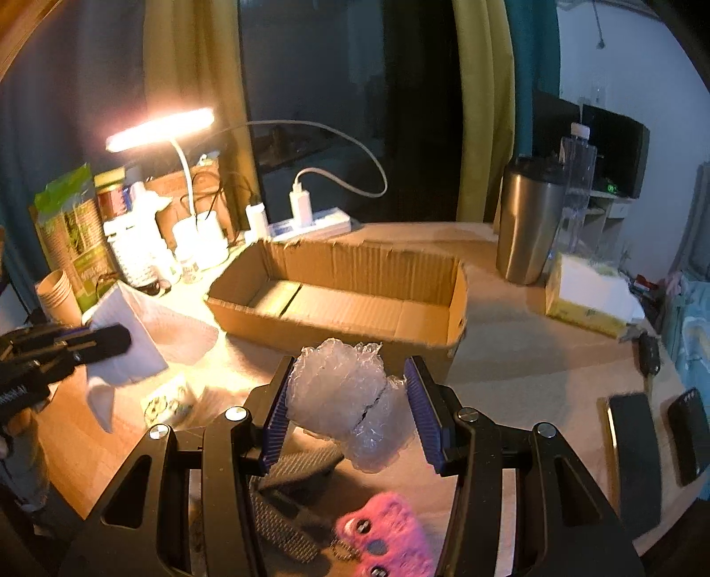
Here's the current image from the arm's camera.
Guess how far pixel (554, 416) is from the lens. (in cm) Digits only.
18.1
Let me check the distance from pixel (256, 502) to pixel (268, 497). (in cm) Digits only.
1.0
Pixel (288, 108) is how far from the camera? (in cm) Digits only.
64.4
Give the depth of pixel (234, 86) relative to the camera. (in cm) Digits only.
40.4
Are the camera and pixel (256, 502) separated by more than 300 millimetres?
No.
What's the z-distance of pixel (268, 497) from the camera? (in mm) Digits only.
145
